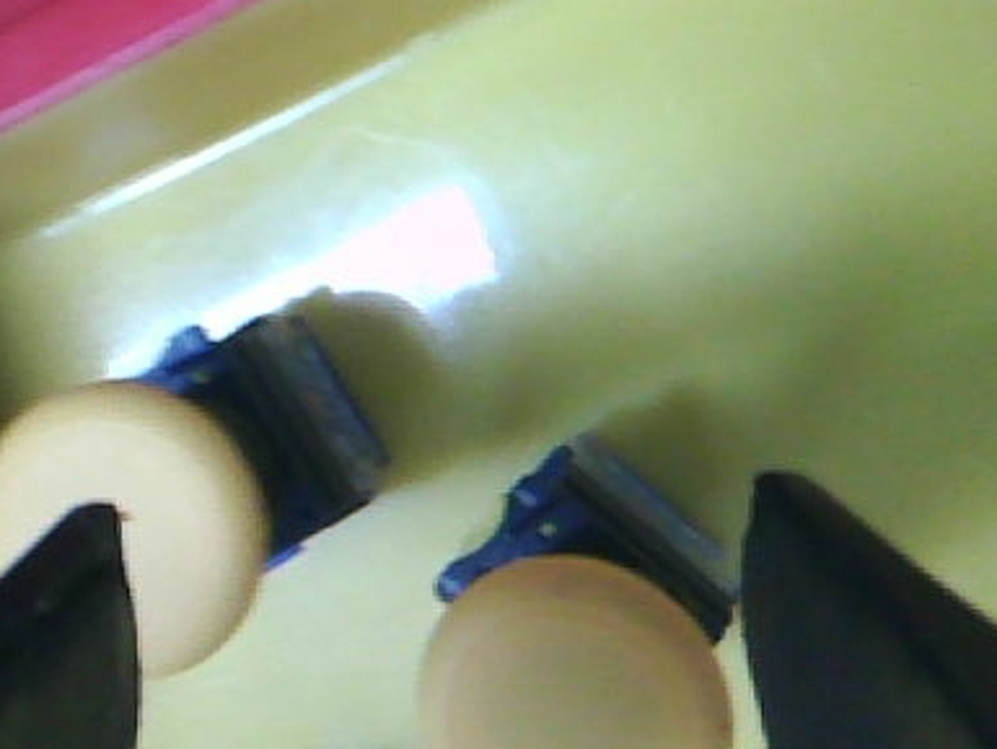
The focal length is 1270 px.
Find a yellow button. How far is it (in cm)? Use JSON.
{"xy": [573, 698], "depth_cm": 14.7}
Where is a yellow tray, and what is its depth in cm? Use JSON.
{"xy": [804, 128], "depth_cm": 21.4}
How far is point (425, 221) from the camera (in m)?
0.227
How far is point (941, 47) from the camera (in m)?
0.210
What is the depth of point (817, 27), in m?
0.213
